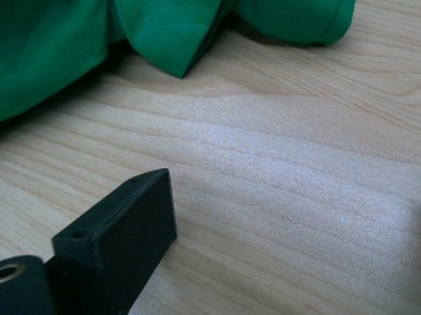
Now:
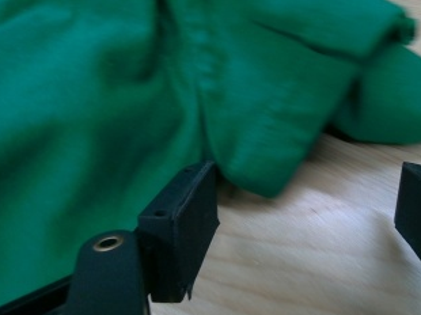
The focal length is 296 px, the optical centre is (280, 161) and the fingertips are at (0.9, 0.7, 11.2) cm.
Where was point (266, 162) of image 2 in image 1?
[171, 37]
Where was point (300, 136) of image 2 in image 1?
[204, 12]
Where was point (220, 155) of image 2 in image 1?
[127, 24]
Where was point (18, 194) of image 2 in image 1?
out of view
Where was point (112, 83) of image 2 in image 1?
out of view
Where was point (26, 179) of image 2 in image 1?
out of view
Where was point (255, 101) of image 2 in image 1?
out of view
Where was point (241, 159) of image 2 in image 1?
[147, 30]
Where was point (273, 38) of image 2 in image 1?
out of view
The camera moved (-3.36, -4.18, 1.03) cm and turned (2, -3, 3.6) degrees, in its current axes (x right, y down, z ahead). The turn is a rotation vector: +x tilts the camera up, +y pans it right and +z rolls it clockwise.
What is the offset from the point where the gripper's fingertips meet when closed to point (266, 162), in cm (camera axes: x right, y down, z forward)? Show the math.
In image 1: (171, 37)
Lens distortion: small
With the camera's turn undone = (171, 37) rotated by (-2, 3, -3.6) degrees = (183, 57)
Parallax in y = 57 - 162 = -105 px
Pixels from centre = 57 - 161 = -104 px
Depth = (focal length * move down - pixels from centre * move ahead) / parallax = (296 * (-4.18) - (-104) * 1.03) / (-105) = (-1237.28 - (-107.12)) / (-105) = -1130.16 / (-105) = 10.8 cm
Right of the camera = (x - centre x) * depth / focal length = (266 - 280) * 10.8 / 296 = -0.5 cm
Down from the camera = (y - centre y) * depth / focal length = (162 - 161) * 10.8 / 296 = 0.0 cm
Offset = (right, down, depth) - fingertips = (-0.5, 0.0, 10.8) - (0.9, 0.7, 11.2) = (-1.4, -0.7, -0.4) cm
Would the fingertips close on that exact spot? yes
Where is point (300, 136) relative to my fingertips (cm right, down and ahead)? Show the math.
In image 1: (204, 12)
Lens distortion: small
With the camera's turn undone = (204, 12) rotated by (-2, 3, -3.6) degrees = (213, 31)
Parallax in y = 31 - 136 = -105 px
Pixels from centre = 31 - 161 = -130 px
Depth = (focal length * move down - pixels from centre * move ahead) / parallax = (296 * (-4.18) - (-130) * 1.03) / (-105) = (-1237.28 - (-133.9)) / (-105) = -1103.38 / (-105) = 10.5 cm
Right of the camera = (x - centre x) * depth / focal length = (300 - 280) * 10.5 / 296 = 0.7 cm
Down from the camera = (y - centre y) * depth / focal length = (136 - 161) * 10.5 / 296 = -0.9 cm
Offset = (right, down, depth) - fingertips = (0.7, -0.9, 10.5) - (0.9, 0.7, 11.2) = (-0.2, -1.6, -0.7) cm
Would the fingertips close on that exact spot? maybe
